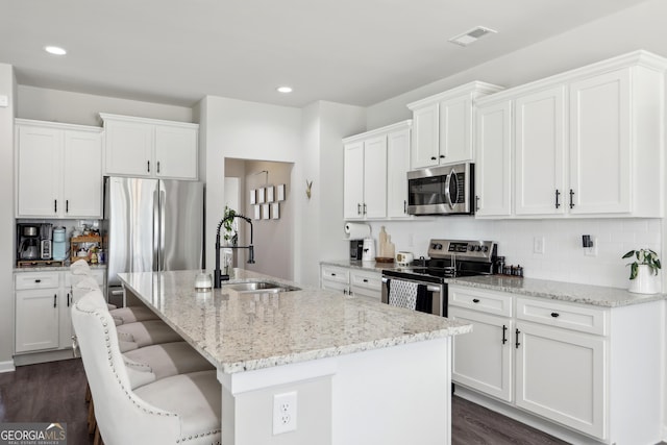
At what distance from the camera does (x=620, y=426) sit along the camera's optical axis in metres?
2.60

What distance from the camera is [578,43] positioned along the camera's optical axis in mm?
3309

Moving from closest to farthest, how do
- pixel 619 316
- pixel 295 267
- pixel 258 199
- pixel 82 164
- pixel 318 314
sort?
1. pixel 318 314
2. pixel 619 316
3. pixel 82 164
4. pixel 295 267
5. pixel 258 199

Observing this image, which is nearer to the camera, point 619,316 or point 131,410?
point 131,410

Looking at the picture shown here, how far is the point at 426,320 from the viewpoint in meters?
1.88

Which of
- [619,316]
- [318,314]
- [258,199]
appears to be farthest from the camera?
[258,199]

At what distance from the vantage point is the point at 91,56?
12.8ft

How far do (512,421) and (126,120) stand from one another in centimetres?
449

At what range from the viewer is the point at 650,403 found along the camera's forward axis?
2750 millimetres

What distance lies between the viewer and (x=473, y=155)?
12.1ft

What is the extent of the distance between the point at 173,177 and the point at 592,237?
4091 mm

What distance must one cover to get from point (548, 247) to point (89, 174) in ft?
14.3

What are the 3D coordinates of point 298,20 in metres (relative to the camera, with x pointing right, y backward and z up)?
(-0.24, -3.22, 1.40)

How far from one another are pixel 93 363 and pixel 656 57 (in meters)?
3.26

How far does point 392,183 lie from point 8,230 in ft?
11.6

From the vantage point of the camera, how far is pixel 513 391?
3057mm

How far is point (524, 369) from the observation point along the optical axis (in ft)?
9.78

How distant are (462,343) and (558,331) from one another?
81 centimetres

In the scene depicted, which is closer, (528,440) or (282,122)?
(528,440)

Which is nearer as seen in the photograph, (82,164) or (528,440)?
(528,440)

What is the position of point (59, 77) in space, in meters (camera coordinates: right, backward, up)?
(-2.63, -4.46, 1.39)

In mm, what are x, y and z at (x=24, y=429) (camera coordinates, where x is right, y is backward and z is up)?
(-1790, -2695, -1202)

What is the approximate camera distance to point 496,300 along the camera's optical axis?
3.14m
